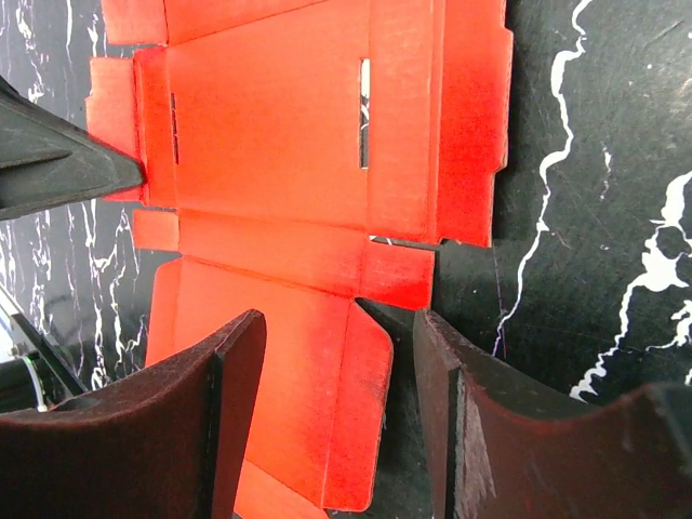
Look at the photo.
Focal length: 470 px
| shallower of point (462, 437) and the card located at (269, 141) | point (462, 437) |
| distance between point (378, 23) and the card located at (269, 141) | 65 mm |
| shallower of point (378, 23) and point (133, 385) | point (133, 385) |
